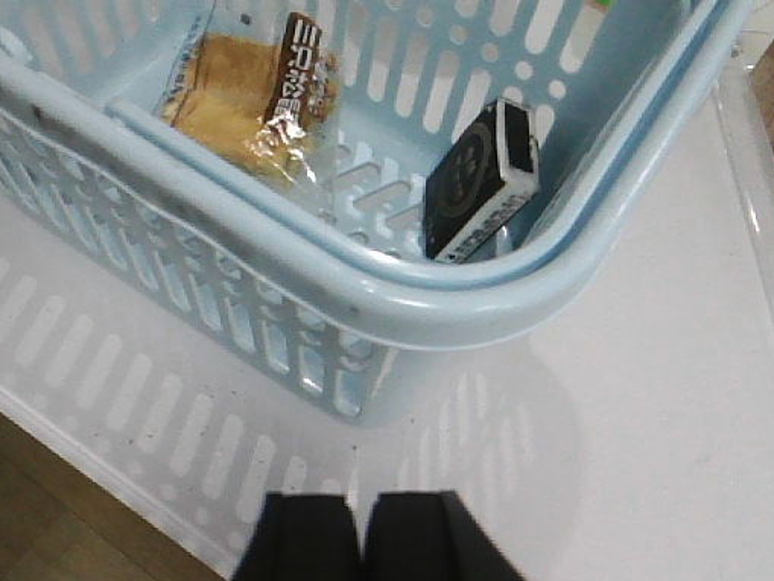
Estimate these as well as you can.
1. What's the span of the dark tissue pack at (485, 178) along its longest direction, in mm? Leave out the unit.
83
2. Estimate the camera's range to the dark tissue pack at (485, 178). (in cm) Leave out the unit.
35.9
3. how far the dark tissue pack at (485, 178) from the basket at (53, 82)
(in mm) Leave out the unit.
207
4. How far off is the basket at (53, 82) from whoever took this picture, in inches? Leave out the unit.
8.6
